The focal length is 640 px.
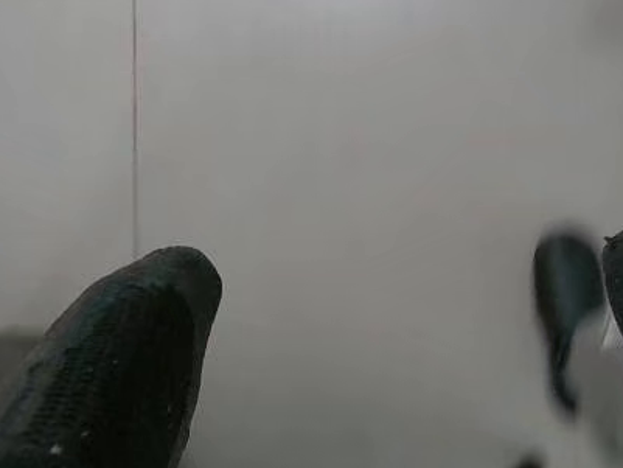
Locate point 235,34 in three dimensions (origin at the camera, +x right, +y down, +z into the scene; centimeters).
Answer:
(-8.2, -21.8, 69.2)

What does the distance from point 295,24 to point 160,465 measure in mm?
637

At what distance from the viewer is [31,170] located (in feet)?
2.813

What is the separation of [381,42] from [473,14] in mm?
96

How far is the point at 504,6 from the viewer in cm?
60.2

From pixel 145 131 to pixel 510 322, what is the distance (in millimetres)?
471

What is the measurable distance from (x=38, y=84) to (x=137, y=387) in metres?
0.852

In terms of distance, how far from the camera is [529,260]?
0.628 m

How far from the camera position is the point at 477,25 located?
61.0cm

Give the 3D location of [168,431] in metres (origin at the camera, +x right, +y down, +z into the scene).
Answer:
(-0.017, 0.024, 0.081)

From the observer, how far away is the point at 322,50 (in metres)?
0.659

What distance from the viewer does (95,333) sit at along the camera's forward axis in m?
0.074

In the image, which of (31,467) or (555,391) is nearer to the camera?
(31,467)

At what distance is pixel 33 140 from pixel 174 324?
85.0cm

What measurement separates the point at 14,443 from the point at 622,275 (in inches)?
3.13

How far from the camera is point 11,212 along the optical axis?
34.57 inches

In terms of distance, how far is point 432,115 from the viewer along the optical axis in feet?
2.081

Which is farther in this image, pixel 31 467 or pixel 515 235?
pixel 515 235

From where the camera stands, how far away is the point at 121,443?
7.0 cm

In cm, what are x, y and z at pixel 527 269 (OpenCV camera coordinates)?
(22.0, 3.6, 62.9)
